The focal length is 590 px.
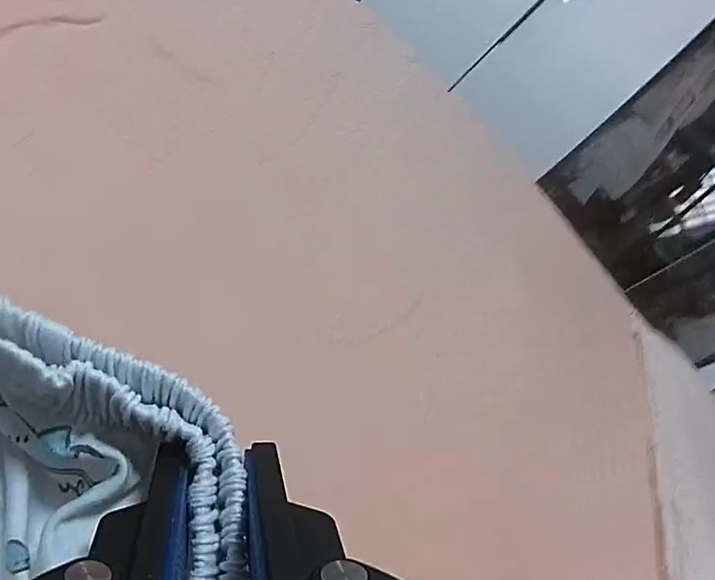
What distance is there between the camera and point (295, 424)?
29.7 cm

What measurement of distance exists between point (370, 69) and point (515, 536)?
60.5cm

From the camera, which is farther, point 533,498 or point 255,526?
point 533,498

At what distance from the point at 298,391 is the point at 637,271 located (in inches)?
74.43

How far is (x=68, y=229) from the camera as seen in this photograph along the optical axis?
0.862ft

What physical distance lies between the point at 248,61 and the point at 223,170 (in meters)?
0.189

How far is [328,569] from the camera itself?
0.257 feet

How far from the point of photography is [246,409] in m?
0.279

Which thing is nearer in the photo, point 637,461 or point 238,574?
point 238,574

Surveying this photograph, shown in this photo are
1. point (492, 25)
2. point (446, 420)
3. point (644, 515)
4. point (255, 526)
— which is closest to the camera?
point (255, 526)

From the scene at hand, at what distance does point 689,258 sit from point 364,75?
5.210 ft

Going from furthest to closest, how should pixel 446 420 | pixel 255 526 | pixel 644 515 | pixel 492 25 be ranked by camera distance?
1. pixel 492 25
2. pixel 644 515
3. pixel 446 420
4. pixel 255 526

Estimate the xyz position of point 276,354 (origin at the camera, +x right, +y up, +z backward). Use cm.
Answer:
(-4.3, -3.5, -31.7)

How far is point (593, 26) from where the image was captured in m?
1.563

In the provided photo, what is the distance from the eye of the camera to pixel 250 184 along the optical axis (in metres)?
0.396

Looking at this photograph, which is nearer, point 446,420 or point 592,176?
point 446,420

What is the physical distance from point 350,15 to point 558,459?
732 millimetres

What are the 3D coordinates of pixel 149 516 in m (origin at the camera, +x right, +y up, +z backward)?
(-0.031, -0.036, -0.084)

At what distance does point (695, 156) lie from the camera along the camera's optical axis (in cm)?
164.6

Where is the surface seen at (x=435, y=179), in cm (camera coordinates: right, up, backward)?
(8.9, 12.2, -65.7)

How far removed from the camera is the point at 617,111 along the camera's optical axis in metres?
1.670

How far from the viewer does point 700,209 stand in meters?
1.725

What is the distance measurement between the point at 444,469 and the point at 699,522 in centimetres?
50.3
